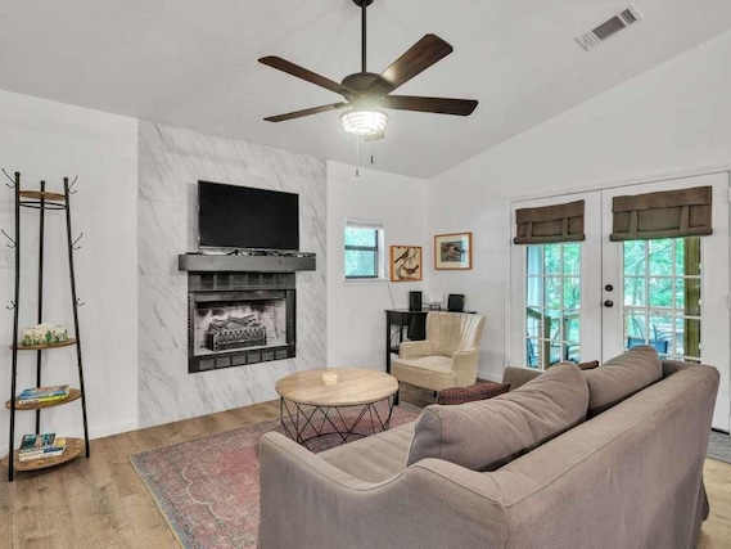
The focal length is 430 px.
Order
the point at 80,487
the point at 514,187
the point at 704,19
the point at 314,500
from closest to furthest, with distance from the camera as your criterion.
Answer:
1. the point at 314,500
2. the point at 80,487
3. the point at 704,19
4. the point at 514,187

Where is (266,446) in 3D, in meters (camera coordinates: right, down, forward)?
(-0.37, 0.64, 1.58)

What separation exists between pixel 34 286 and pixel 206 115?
1.84m

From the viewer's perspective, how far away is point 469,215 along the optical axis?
5.17 metres

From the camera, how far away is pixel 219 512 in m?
2.28

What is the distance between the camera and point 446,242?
214 inches

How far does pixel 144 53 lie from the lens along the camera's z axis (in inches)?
106

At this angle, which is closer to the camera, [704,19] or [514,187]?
[704,19]

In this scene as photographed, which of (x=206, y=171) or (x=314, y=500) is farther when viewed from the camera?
(x=206, y=171)

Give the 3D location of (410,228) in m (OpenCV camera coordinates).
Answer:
(0.58, -0.60, 5.55)

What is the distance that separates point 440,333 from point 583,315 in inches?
55.2

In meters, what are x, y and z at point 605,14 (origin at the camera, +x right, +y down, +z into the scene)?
(1.60, -1.73, 2.89)

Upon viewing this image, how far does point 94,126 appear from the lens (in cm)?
327

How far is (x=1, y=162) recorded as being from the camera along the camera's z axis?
9.60 feet

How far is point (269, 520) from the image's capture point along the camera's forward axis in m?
1.57

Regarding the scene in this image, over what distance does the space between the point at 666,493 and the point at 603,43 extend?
3.08 metres

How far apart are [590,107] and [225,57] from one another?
3.31 m

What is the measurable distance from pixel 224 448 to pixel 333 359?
1.83 m

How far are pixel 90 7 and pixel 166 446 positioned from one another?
2.85 meters

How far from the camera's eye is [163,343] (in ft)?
11.9

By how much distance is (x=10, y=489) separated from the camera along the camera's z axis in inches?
99.3

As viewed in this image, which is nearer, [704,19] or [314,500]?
[314,500]

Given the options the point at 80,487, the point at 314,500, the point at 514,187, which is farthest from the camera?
the point at 514,187
